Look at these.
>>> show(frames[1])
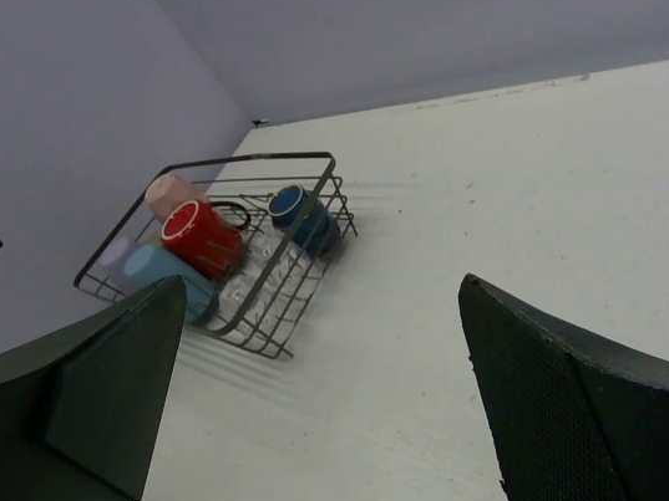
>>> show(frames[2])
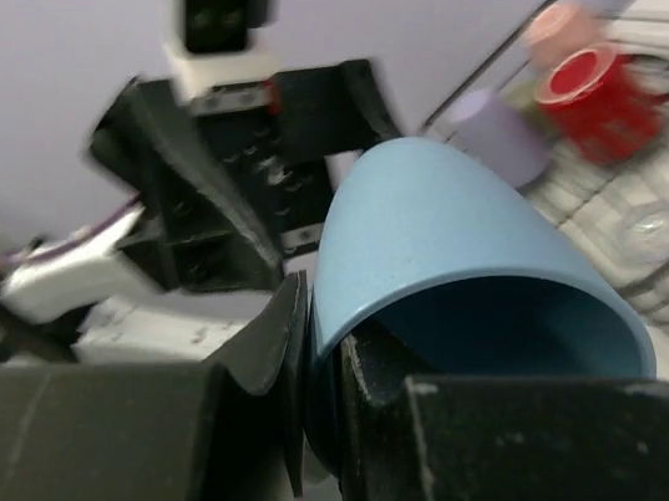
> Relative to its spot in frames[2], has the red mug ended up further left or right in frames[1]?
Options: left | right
left
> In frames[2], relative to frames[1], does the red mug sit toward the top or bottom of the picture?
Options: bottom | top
top
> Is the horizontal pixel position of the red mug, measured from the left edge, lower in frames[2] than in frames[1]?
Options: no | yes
no
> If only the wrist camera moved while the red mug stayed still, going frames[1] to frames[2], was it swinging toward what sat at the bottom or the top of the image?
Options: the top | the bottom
the bottom
